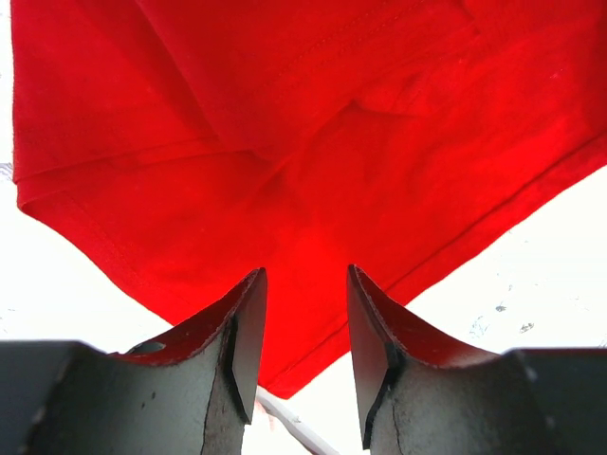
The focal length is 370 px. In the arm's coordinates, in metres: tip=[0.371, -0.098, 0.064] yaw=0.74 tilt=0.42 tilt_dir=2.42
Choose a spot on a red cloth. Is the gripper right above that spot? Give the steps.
Red cloth: pixel (207, 141)
Spot straight below the gripper: (310, 220)
Gap right in the picture ≈ -0.049 m
Gap up in the picture ≈ 0.042 m
Picture right, in the arm's axes = (cos(yaw), sin(yaw)) = (cos(0.74), sin(0.74)) = (0.738, 0.674)
Picture up, in the arm's axes = (-sin(yaw), cos(yaw)) = (-0.674, 0.738)
Move = gap right × picture right + gap up × picture up = -0.049 × (0.738, 0.674) + 0.042 × (-0.674, 0.738) = (-0.064, -0.002) m
New position = tip + move = (0.371, -0.098) + (-0.064, -0.002) = (0.307, -0.100) m
Length of the move = √((-0.064)² + (-0.002)²) = 0.064 m
Lined up (within 0.02 m)? 0.064 ≥ 0.02, so no
